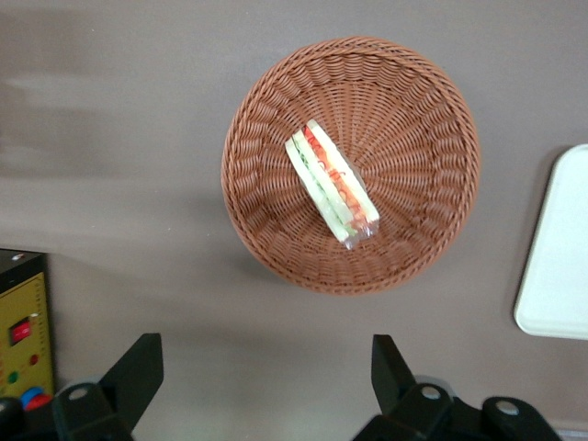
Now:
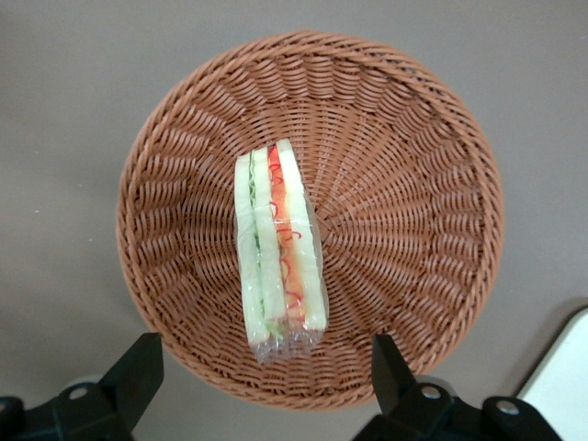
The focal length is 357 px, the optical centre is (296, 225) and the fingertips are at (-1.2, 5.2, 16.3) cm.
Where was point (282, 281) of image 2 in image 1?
[344, 202]
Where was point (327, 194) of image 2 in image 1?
[350, 144]
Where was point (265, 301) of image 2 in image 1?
[340, 216]
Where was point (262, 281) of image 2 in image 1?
[333, 206]
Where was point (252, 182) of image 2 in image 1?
[301, 154]
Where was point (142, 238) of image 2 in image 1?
[246, 216]
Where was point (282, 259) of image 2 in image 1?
[339, 190]
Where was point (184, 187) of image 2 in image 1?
[257, 176]
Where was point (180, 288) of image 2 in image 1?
[278, 241]
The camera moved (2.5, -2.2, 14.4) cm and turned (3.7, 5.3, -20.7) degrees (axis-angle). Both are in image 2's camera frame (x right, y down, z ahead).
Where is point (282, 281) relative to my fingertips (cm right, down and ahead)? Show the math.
In image 1: (344, 202)
Lens distortion: small
With the camera's turn undone = (344, 202) rotated by (-3.7, -5.3, 20.7) degrees = (312, 237)
Disparity in y = 237 − 281 = -44 px
Pixels from centre = 237 − 225 = 12 px
Depth = (focal length × move down − pixels from centre × move ahead) ÷ disparity = (357 × (-2.2) − 12 × 14.4) ÷ (-44) = (-785.4 − 172.8) ÷ (-44) = -958.2 ÷ (-44) = 21.8 cm
Right of the camera = (x − centre x) × depth ÷ focal length = (282 − 296) × 21.8 ÷ 357 = -0.9 cm
Down from the camera = (y − centre y) × depth ÷ focal length = (281 − 225) × 21.8 ÷ 357 = 3.4 cm
Offset = (right, down, depth) − fingertips = (-0.9, 3.4, 21.8) − (-1.2, 5.2, 16.3) = (0.3, -1.8, 5.5) cm
Between the fingers? no
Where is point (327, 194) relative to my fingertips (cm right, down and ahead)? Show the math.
In image 1: (350, 144)
Lens distortion: small
With the camera's turn undone = (350, 144) rotated by (-3.7, -5.3, 20.7) degrees = (337, 186)
Disparity in x = 337 − 327 = 10 px
Pixels from centre = 337 − 296 = 41 px
Depth = (focal length × move right − pixels from centre × move ahead) ÷ disparity = (357 × 2.5 − 41 × 14.4) ÷ 10 = (892.5 − 590.4) ÷ 10 = 302.1 ÷ 10 = 30.2 cm
Right of the camera = (x − centre x) × depth ÷ focal length = (327 − 296) × 30.2 ÷ 357 = 2.6 cm
Down from the camera = (y − centre y) × depth ÷ focal length = (194 − 225) × 30.2 ÷ 357 = -2.6 cm
Offset = (right, down, depth) − fingertips = (2.6, -2.6, 30.2) − (-1.2, 5.2, 16.3) = (3.8, -7.8, 13.9) cm
Between the fingers? no
